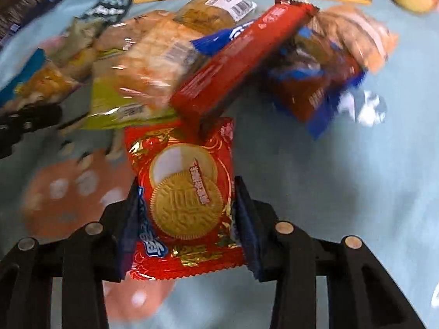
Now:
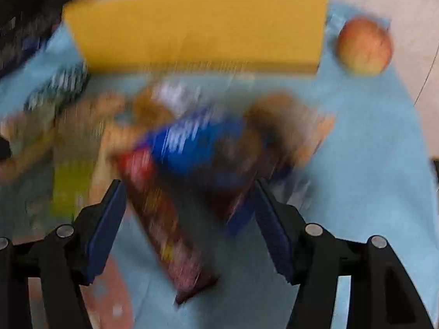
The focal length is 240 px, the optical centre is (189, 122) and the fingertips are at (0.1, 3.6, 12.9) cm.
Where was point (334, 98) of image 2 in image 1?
[393, 22]
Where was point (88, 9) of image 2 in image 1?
out of view
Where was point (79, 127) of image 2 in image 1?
[123, 40]
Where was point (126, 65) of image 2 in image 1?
out of view
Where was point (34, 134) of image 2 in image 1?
[72, 52]
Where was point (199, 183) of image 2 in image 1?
[271, 76]
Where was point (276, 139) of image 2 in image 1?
[346, 43]
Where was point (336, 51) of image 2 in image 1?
out of view
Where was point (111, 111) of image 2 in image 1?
[160, 18]
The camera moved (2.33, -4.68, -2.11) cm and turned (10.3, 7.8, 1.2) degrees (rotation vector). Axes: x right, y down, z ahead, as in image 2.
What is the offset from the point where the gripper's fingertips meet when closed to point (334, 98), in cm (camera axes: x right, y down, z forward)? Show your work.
In image 1: (393, 22)
Lens distortion: too large to triangulate
Depth: about 23.8 cm
Right of the camera: about 16.6 cm
Down from the camera: about -2.7 cm
From the fingertips = (right, down, depth) - fingertips = (16.6, -2.7, 23.8) - (0.1, 3.6, 12.9) = (16.5, -6.3, 10.9) cm
Between the fingers? no
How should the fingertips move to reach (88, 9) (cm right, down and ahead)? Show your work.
In image 1: out of view, so can't triangulate
Depth: about 25.8 cm
Right of the camera: about -12.8 cm
Down from the camera: about -14.3 cm
From the fingertips = (right, down, depth) - fingertips = (-12.8, -14.3, 25.8) - (0.1, 3.6, 12.9) = (-12.9, -17.9, 12.9) cm
Between the fingers? no
